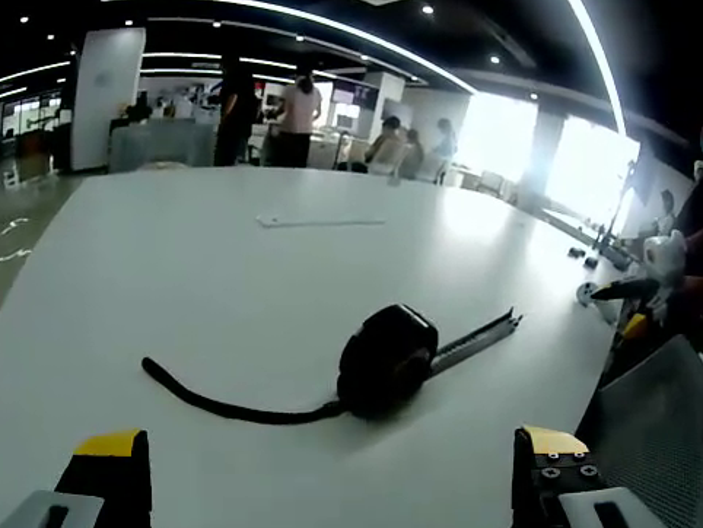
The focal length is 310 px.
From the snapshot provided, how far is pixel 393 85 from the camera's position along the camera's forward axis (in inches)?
237.94

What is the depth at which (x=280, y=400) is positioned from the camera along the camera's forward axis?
0.773 feet

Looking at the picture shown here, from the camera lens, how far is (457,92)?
5.355 meters

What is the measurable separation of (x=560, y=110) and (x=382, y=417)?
5712 mm

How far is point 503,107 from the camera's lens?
4.655 metres

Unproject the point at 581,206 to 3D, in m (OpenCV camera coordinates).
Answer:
(3.609, -0.970, 3.837)

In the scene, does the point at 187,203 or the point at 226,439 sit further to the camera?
the point at 187,203

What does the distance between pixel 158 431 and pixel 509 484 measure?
28.7 cm

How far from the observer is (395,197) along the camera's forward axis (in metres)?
1.071

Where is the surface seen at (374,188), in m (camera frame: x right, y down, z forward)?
(0.084, -0.281, 1.134)

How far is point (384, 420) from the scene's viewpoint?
0.780 ft

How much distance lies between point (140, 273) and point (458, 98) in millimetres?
6524

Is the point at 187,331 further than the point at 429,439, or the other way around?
the point at 187,331

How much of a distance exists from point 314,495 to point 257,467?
0.044 m

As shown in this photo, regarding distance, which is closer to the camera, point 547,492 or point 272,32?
point 547,492

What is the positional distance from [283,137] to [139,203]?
2.524 metres

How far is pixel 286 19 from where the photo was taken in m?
3.763

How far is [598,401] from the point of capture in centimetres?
30.1

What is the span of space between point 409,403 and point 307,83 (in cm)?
312.0

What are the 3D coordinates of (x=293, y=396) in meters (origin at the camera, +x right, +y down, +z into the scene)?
(-0.049, 0.112, 0.243)

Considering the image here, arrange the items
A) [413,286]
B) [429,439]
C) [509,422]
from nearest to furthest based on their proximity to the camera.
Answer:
[429,439], [509,422], [413,286]

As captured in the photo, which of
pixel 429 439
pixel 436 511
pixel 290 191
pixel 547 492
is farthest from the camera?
pixel 290 191

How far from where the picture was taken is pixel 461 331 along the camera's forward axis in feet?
1.271
